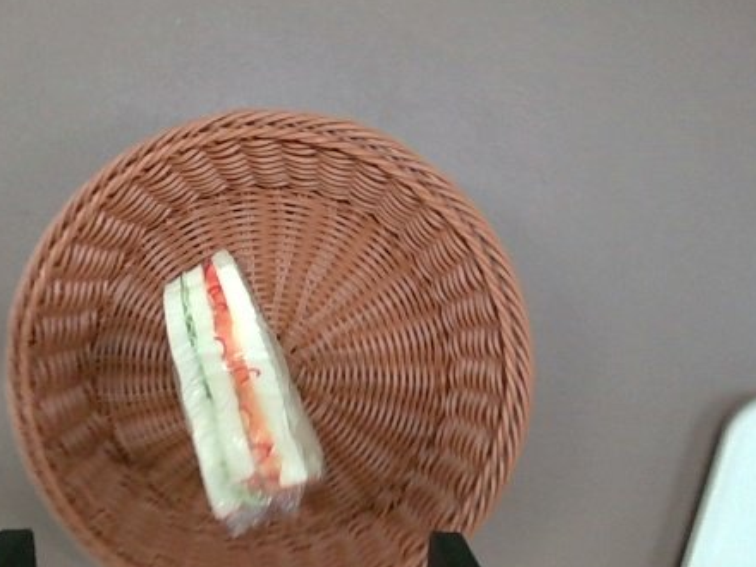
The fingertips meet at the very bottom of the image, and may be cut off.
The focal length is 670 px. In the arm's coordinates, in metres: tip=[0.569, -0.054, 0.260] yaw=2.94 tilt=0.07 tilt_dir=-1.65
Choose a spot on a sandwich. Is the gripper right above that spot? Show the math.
Sandwich: pixel (234, 394)
Spot straight below the gripper: (262, 408)
Offset right in the picture ≈ -0.014 m
Offset up in the picture ≈ 0.005 m
Picture right, in the arm's axes = (cos(yaw), sin(yaw)) = (cos(2.94), sin(2.94)) = (-0.980, 0.200)
Picture up, in the arm's axes = (-sin(yaw), cos(yaw)) = (-0.200, -0.980)
Move = offset right × picture right + offset up × picture up = -0.014 × (-0.980, 0.200) + 0.005 × (-0.200, -0.980) = (0.013, -0.008) m
Target = tip + move = (0.569, -0.054) + (0.013, -0.008) = (0.582, -0.062) m
Length of the move = √(0.013² + (-0.008)²) = 0.015 m
Lined up (within 0.02 m)? 0.015 < 0.02, so yes
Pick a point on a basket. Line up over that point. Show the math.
Basket: pixel (420, 303)
Spot straight below the gripper: (262, 408)
Offset right in the picture ≈ 0.092 m
Offset up in the picture ≈ 0.044 m
Picture right, in the arm's axes = (cos(yaw), sin(yaw)) = (cos(2.94), sin(2.94)) = (-0.980, 0.200)
Picture up, in the arm's axes = (-sin(yaw), cos(yaw)) = (-0.200, -0.980)
Move = offset right × picture right + offset up × picture up = 0.092 × (-0.980, 0.200) + 0.044 × (-0.200, -0.980) = (-0.099, -0.025) m
Target = tip + move = (0.569, -0.054) + (-0.099, -0.025) = (0.470, -0.079) m
Length of the move = √((-0.099)² + (-0.025)²) = 0.102 m
Lined up to begin with (within 0.02 m)? 0.102 ≥ 0.02, so no
